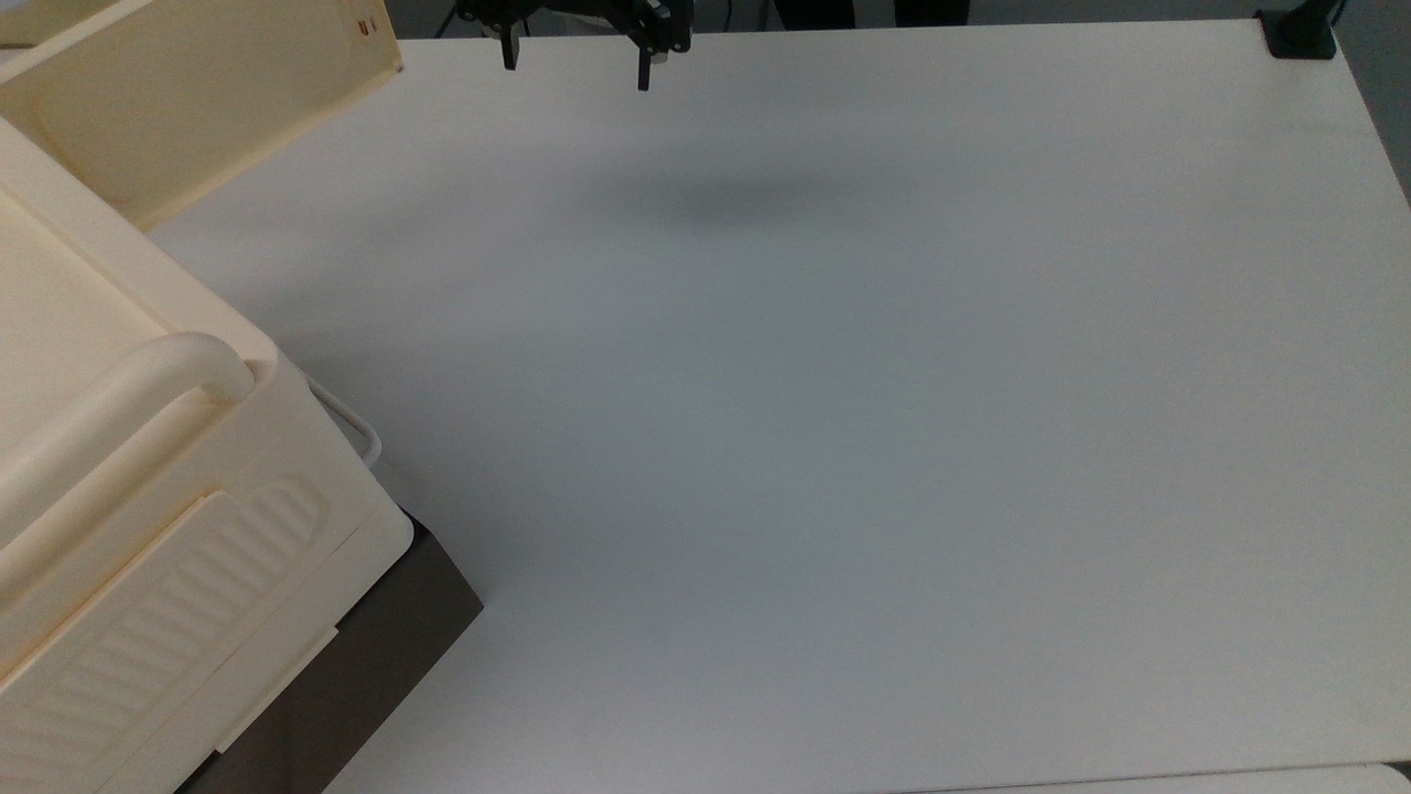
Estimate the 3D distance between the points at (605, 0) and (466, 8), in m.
0.097
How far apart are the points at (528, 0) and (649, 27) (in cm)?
8.2
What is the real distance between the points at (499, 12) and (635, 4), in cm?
8.8
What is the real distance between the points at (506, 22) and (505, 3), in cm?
1.2
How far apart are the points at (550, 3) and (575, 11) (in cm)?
1.7
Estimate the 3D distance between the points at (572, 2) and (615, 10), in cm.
2.9
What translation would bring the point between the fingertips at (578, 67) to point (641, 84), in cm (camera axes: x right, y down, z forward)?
4.5, 1.4, -0.7
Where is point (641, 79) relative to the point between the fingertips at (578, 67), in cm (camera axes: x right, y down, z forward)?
4.5, 1.2, -1.1
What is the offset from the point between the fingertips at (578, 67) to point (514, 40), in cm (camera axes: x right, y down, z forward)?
-4.0, -1.0, -2.5
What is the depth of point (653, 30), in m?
0.651
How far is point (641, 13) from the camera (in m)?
0.639
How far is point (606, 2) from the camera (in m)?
0.610
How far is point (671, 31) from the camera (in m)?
0.637
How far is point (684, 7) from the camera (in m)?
0.617
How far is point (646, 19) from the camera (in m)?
0.655
